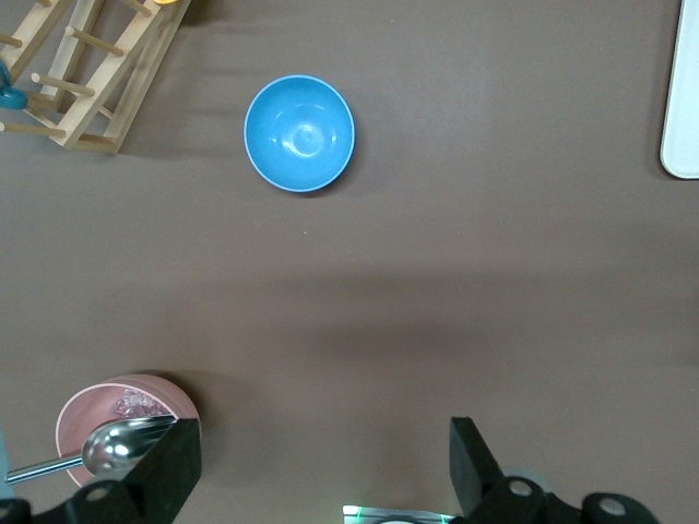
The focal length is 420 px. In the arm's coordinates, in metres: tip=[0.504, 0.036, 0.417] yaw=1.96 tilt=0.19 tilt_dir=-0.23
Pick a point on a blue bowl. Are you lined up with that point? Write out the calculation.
Blue bowl: at (299, 124)
Where the gripper would land: (380, 237)
Error right in the picture ≈ -0.100 m
Error up in the picture ≈ 0.147 m
Picture right, in the arm's axes = (cos(yaw), sin(yaw)) = (cos(1.96), sin(1.96)) = (-0.379, 0.925)
Picture up, in the arm's axes = (-sin(yaw), cos(yaw)) = (-0.925, -0.379)
Move = error right × picture right + error up × picture up = -0.100 × (-0.379, 0.925) + 0.147 × (-0.925, -0.379) = (-0.098, -0.148) m
Goal = tip + move = (0.504, 0.036) + (-0.098, -0.148) = (0.406, -0.112) m
Distance to move = √((-0.098)² + (-0.148)²) = 0.178 m
Lined up (within 0.02 m)? 0.178 ≥ 0.02, so no
